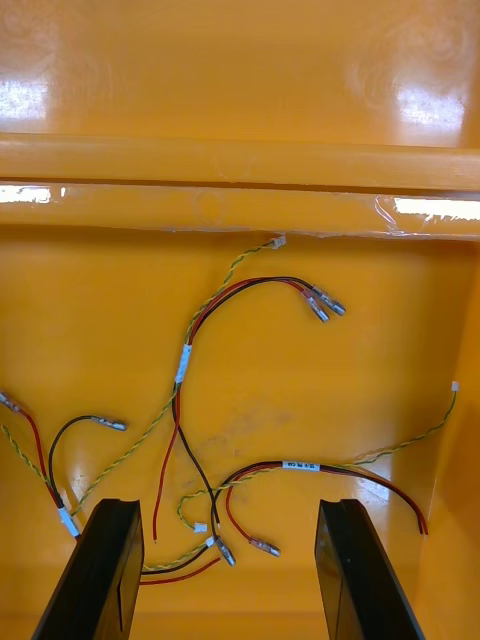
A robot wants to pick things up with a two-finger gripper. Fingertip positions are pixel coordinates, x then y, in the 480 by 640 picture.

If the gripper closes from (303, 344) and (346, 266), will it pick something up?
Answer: Yes

